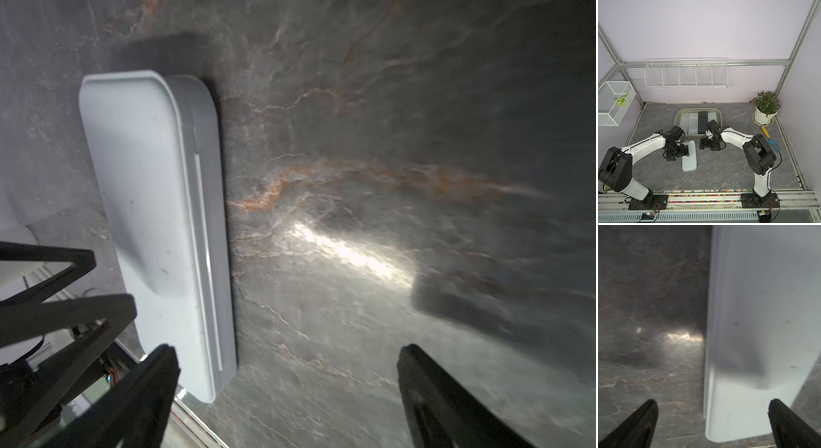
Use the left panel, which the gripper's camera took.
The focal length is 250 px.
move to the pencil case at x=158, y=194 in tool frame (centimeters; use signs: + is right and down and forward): [-6.5, -4.2, 5.5]
